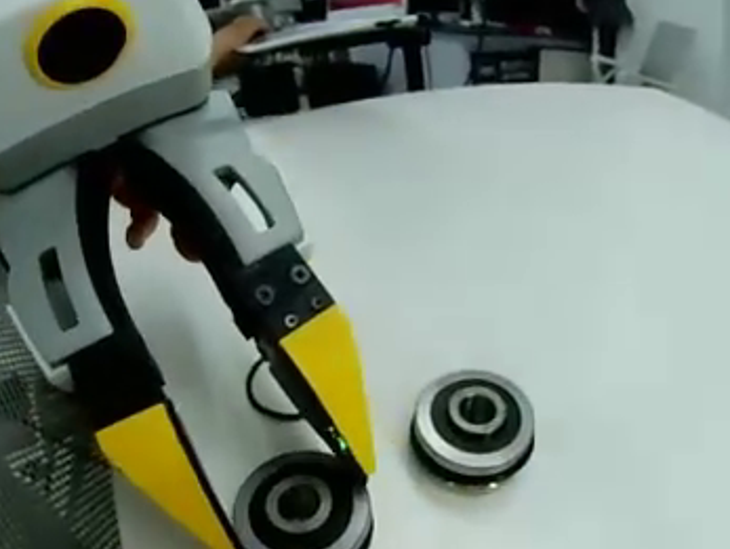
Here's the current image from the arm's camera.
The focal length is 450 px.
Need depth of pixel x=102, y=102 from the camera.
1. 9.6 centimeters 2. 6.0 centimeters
1

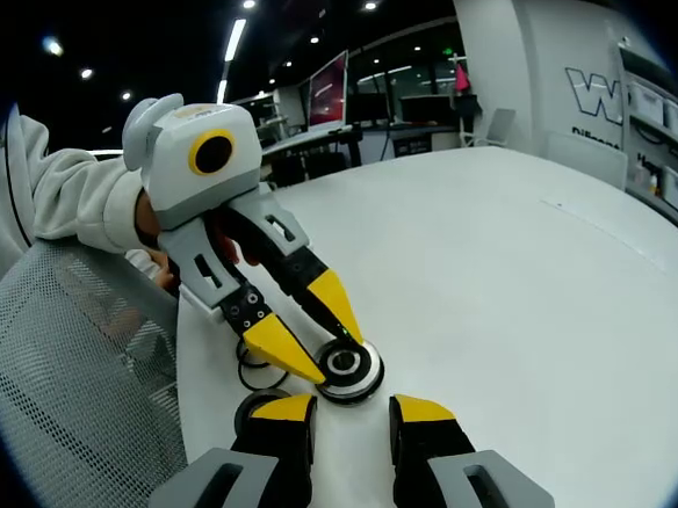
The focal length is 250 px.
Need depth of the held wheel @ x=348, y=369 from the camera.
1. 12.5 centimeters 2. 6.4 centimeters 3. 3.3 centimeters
1

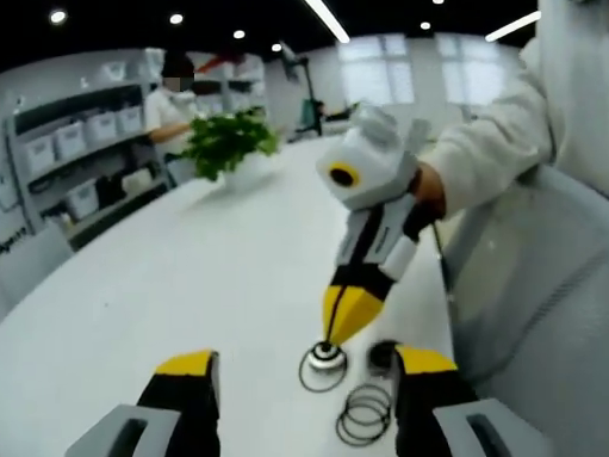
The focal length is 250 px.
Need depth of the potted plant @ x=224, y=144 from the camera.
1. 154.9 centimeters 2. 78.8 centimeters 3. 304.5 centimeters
2

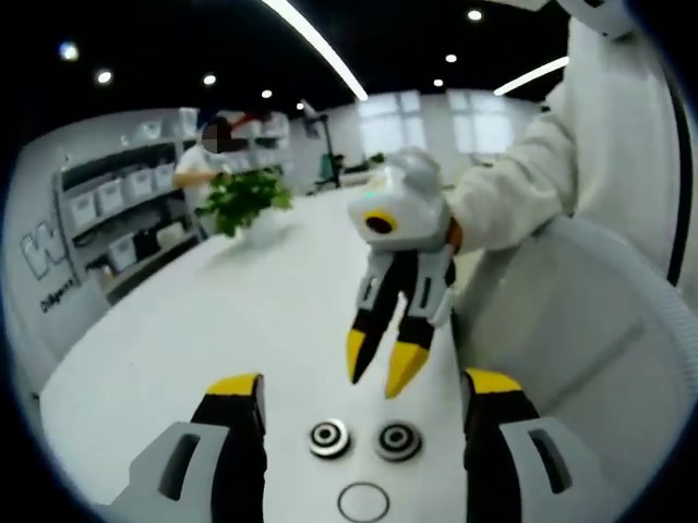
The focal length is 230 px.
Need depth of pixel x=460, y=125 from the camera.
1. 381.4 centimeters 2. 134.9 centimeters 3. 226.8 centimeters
1

